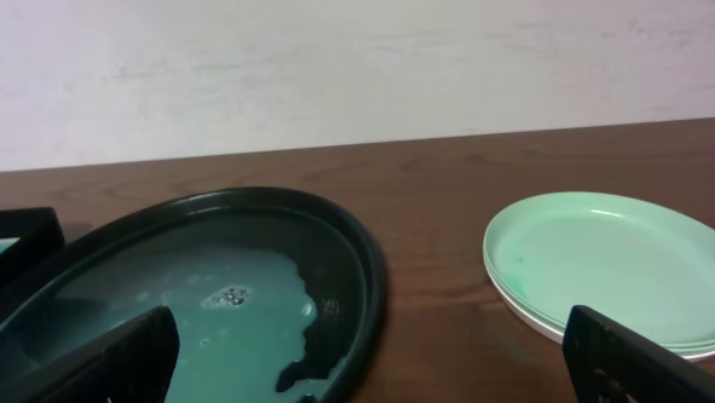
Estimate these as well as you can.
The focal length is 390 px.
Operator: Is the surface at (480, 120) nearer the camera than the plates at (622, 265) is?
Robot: no
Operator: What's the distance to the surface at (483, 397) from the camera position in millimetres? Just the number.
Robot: 247
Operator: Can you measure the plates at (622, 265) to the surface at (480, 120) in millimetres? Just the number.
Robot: 316
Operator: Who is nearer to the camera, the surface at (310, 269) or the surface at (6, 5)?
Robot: surface at (310, 269)
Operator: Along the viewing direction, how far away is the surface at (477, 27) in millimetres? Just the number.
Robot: 515
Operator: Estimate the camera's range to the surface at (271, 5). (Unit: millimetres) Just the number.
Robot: 521
